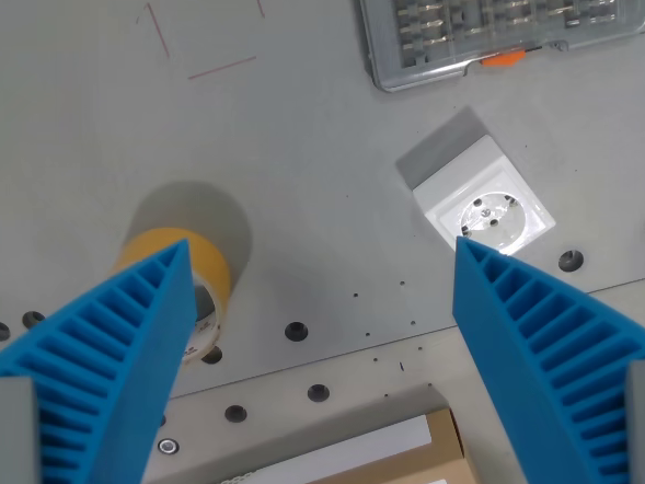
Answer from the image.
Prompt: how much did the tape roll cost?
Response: can't tell from a photo

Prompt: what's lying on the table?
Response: A yellow tape roll, a white power socket, a clear case of metal bits and a cardboard box.

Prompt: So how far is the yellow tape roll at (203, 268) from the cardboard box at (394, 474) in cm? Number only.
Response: 21.6

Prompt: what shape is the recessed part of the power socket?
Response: round

